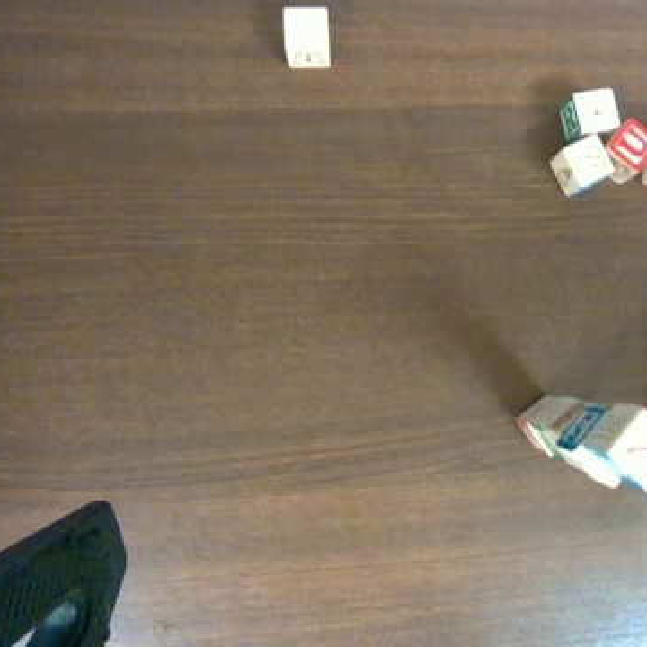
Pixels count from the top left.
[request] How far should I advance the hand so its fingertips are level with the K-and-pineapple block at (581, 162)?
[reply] 14.1 inches.
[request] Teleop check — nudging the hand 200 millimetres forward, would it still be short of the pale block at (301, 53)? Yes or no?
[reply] Yes.
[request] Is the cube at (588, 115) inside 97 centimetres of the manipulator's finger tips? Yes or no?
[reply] Yes.
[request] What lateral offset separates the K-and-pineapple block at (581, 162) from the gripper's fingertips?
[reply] 4.8 inches right.
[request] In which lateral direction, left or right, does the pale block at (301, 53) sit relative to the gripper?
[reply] Left.
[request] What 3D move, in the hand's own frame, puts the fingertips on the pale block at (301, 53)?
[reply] 3.1 inches left, 2.5 inches up and 15.0 inches forward.
